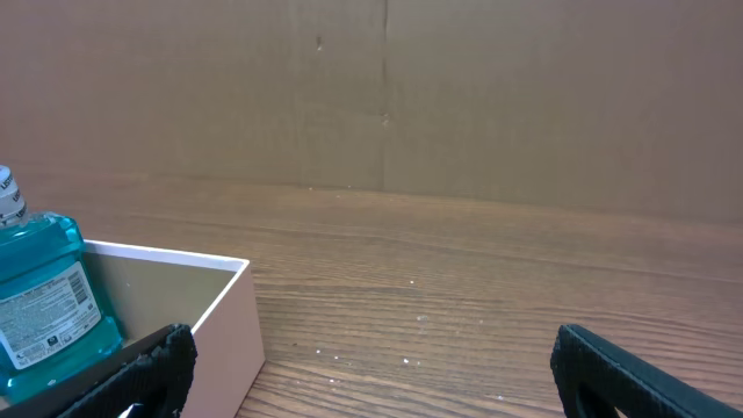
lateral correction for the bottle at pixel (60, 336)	left
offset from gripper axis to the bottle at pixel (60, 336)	224 mm to the left, then 126 mm down
